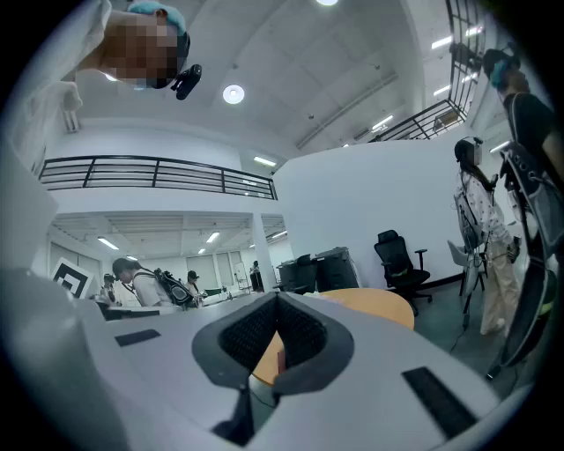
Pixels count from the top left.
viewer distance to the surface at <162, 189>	2.0 m
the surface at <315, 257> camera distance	2.1 m
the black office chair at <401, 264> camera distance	1.5 m
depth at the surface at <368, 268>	2.0 m
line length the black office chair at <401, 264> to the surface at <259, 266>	2.7 m
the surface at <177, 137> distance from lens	2.6 m
